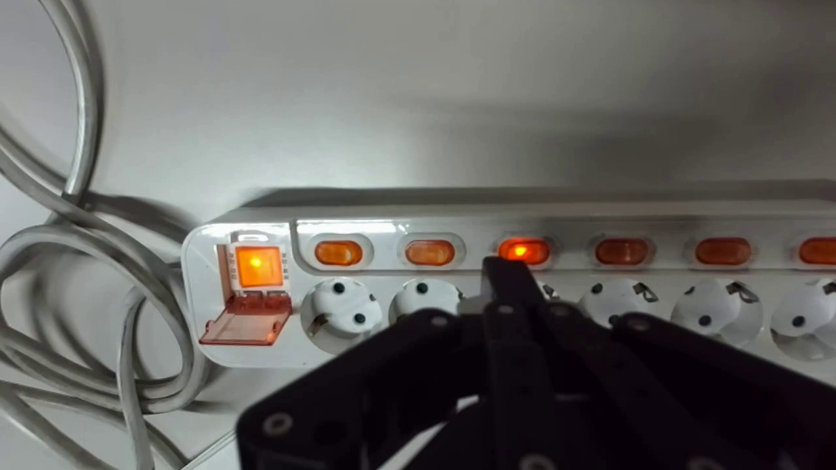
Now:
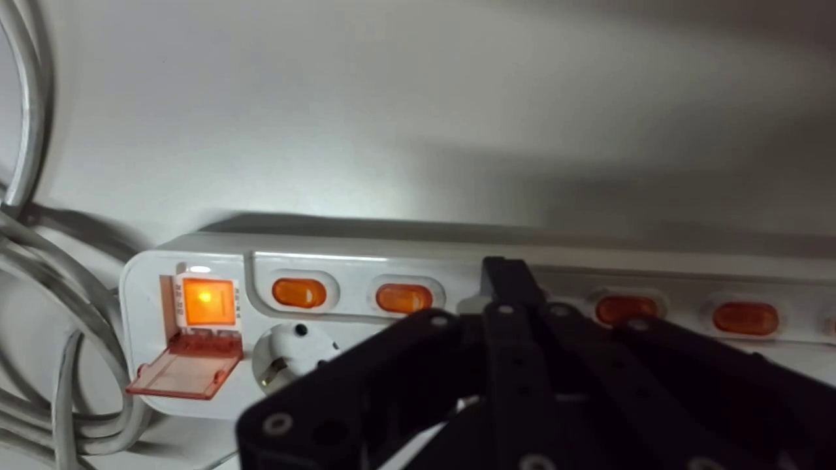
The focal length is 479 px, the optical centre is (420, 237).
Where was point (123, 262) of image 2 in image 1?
[175, 239]
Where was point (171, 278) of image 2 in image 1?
[225, 247]
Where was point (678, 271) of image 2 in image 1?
[665, 214]
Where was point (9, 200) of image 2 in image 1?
[69, 189]
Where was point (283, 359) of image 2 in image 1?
[324, 315]
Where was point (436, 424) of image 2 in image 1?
on the gripper
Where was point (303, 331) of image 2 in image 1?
[340, 289]
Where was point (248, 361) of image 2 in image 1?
[297, 316]
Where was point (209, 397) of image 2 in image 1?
[270, 343]
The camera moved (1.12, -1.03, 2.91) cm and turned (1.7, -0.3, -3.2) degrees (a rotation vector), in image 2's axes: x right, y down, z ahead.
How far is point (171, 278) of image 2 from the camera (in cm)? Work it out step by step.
Same point in image 1: (225, 247)
Lens distortion: small
Without the rotation = (225, 247) rotated by (-1.7, 0.3, 3.2) degrees = (227, 250)
Shift in x = 227 - 171 = 56 px
Pixels from centre = 227 - 420 = -193 px
Depth = (focal length · move right - pixels from centre · move ahead) / shift = (479 · 1.12 - (-193) · 2.91) / 56 = (536.48 - (-561.63)) / 56 = 1098.11 / 56 = 19.6 cm
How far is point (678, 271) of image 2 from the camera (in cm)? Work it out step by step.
Same point in image 1: (665, 214)
Lens distortion: small
Without the rotation = (665, 214) rotated by (-1.7, 0.3, 3.2) degrees = (669, 242)
Shift in y = 242 - 271 = -29 px
Pixels from centre = 242 - 237 = 5 px
Depth = (focal length · move down - pixels from centre · move ahead) / shift = (479 · (-1.03) - 5 · 2.91) / (-29) = (-493.37 - 14.55) / (-29) = -507.92 / (-29) = 17.5 cm
